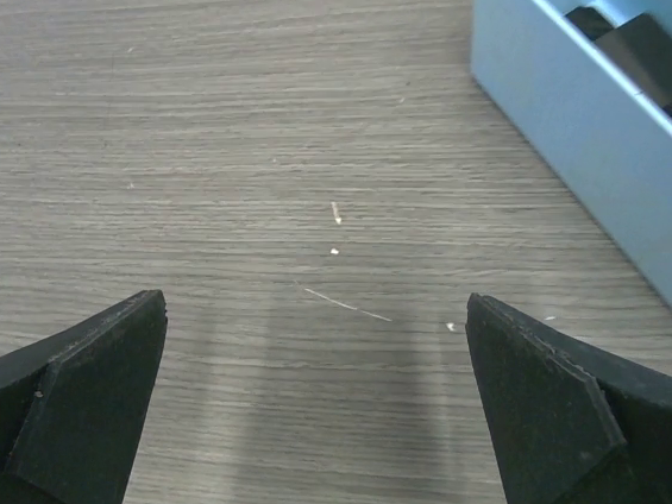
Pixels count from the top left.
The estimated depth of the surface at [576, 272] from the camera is 196 millimeters.
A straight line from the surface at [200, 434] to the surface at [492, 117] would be 179 millimeters long.
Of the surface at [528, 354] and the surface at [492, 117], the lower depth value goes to the surface at [528, 354].
